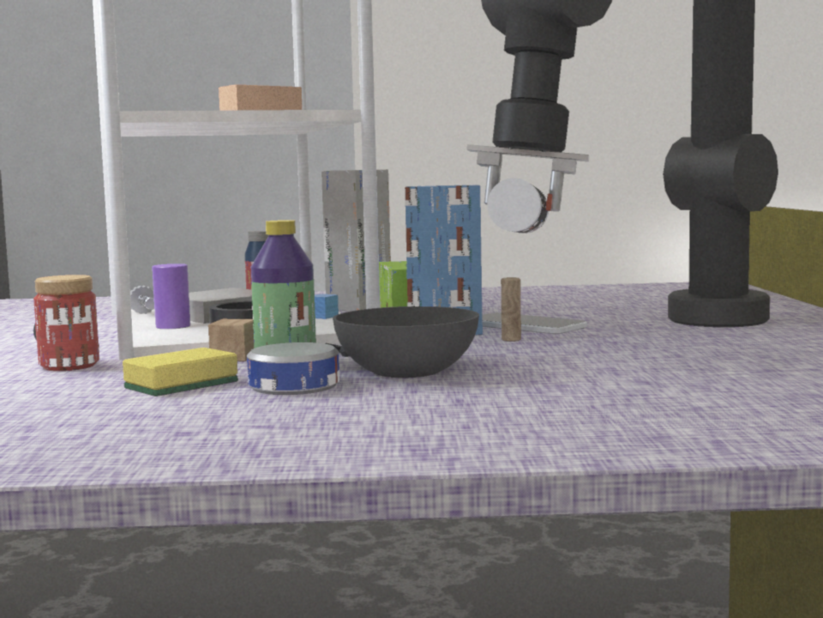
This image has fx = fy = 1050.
Say which is more distant from the camera: the bowl at (406,342) or the block at (232,336).

The block, I'd say.

Could you tell me how far apart the block at (232,336) and the box at (260,98) really are?

~42.8 cm

Tell me the distance from the viewpoint to the box at (260,98).

Depth: 140.2 cm.

what is distance of pixel (537,203) to the camera

Approximately 101.5 cm.

Could you estimate how far pixel (712,239) is from the camera?

About 127.8 cm.

how far away is pixel (712,239) from the bowl at (406,342)

It's about 50.3 cm.

Depth to pixel (573,575), please.

207.1 cm or so.

distance camera pixel (290,308)

Approximately 104.3 cm.

